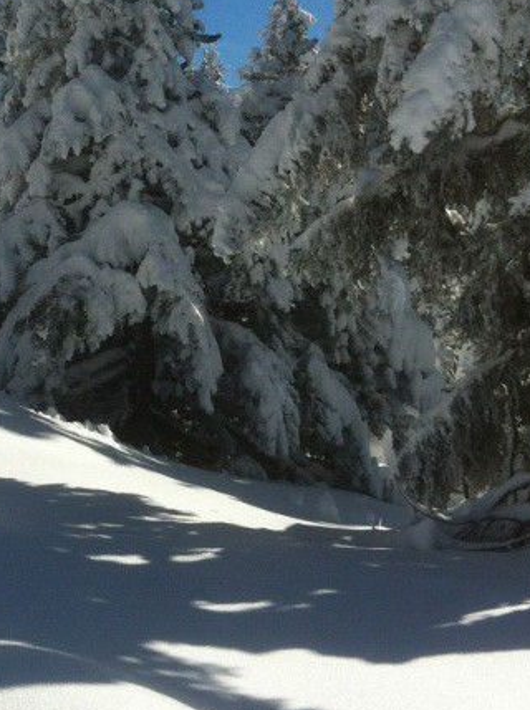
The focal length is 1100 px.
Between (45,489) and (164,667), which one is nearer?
(164,667)

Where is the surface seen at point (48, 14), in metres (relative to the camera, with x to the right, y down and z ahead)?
(-2.95, -4.69, 14.54)

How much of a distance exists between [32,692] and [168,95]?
11.5 m

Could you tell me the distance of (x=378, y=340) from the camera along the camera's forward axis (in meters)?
18.4

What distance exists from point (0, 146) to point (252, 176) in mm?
7070

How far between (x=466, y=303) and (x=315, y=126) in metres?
2.61

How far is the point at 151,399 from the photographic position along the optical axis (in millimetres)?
15908

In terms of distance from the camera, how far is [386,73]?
7.56 m

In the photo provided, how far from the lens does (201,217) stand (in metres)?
14.3

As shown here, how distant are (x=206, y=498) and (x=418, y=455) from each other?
2108 millimetres

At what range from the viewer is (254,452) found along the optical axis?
1619 cm

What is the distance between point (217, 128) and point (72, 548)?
9122mm

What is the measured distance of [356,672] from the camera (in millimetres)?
5802

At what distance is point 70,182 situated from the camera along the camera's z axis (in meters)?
14.7

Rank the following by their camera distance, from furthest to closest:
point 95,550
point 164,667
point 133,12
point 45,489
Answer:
point 133,12
point 45,489
point 95,550
point 164,667

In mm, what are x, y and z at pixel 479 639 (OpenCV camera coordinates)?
(1113, 1488, 6296)

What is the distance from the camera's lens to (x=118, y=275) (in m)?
13.8

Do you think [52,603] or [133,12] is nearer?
[52,603]

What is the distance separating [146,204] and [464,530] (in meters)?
6.49

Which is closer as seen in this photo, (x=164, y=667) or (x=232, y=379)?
(x=164, y=667)

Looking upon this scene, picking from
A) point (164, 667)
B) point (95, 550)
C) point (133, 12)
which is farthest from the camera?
point (133, 12)

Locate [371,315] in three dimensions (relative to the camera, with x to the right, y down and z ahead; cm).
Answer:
(151, -60, 1623)

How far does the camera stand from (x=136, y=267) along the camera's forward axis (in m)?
14.3
